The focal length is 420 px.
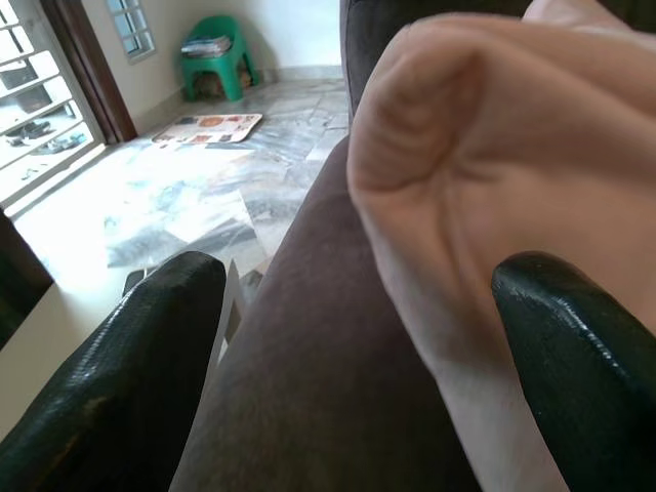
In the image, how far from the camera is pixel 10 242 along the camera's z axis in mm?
821

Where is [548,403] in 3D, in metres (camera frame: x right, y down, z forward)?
(0.040, 0.029, 0.076)

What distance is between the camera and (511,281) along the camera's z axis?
0.296 ft

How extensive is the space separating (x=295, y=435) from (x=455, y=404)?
0.361 feet

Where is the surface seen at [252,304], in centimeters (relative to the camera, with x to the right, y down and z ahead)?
(-6.8, 5.0, 35.6)

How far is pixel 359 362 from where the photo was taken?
0.277 meters

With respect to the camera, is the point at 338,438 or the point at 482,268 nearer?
the point at 482,268

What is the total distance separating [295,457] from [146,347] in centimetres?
19.2

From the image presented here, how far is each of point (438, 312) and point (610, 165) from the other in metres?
0.064

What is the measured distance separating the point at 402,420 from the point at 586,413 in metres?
0.194

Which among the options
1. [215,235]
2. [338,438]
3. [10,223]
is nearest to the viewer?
[338,438]

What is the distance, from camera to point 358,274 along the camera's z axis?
0.356m

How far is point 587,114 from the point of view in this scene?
10.6cm

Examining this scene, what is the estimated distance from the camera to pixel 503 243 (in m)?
0.120

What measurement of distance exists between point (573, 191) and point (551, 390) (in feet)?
0.206

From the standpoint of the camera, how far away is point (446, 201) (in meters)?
0.129

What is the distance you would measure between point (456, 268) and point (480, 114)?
0.045 meters

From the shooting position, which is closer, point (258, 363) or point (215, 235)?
point (258, 363)

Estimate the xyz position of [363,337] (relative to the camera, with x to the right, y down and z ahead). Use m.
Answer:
(0.022, 0.064, 0.295)

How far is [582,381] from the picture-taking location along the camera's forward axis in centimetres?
6.6

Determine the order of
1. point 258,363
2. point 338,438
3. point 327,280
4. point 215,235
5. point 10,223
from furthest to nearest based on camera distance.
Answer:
point 215,235
point 10,223
point 327,280
point 258,363
point 338,438

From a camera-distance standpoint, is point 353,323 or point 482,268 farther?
point 353,323

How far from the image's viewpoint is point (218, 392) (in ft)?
0.912
